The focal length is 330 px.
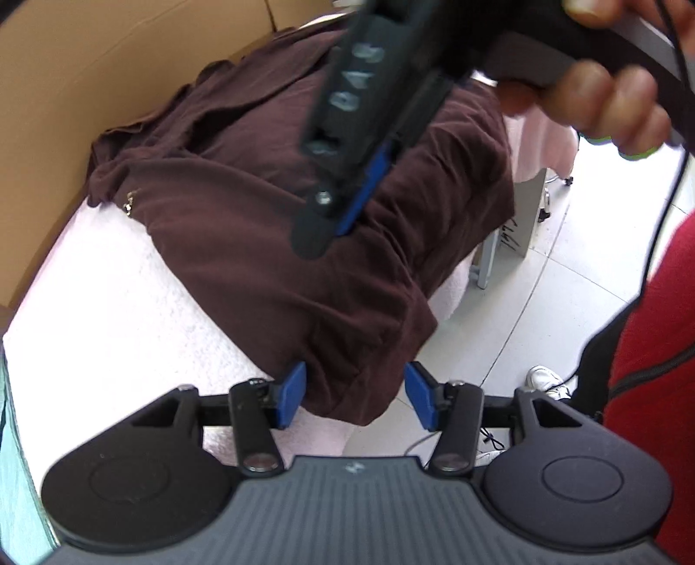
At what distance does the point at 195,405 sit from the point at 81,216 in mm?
423

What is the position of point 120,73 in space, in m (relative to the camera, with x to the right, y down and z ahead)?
(-0.326, -0.302, 0.281)

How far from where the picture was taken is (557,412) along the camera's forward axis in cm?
7.4

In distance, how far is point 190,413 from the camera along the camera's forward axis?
0.07 metres

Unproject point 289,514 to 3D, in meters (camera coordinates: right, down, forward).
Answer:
(-0.012, 0.039, 0.046)

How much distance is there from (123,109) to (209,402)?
473 mm

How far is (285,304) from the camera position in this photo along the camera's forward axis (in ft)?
0.54

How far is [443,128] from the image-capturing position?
200 mm

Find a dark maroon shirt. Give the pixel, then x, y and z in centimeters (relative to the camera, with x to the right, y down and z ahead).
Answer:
(278, 209), at (-4.7, -5.0, 18.8)

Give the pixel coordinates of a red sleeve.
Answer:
(652,370)

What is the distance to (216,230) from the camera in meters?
0.19

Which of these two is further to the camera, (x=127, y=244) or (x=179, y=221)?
(x=127, y=244)

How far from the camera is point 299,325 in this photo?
6.30 inches

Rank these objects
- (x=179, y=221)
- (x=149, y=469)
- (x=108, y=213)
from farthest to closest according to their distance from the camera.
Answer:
1. (x=108, y=213)
2. (x=179, y=221)
3. (x=149, y=469)

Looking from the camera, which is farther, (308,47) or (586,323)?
(586,323)

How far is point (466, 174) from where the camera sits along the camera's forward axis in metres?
0.22

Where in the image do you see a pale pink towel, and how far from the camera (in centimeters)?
(100,304), 21.5 centimeters

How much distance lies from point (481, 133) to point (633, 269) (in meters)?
0.99

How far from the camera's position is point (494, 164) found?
22.5cm

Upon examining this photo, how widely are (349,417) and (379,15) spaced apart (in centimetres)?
17.9
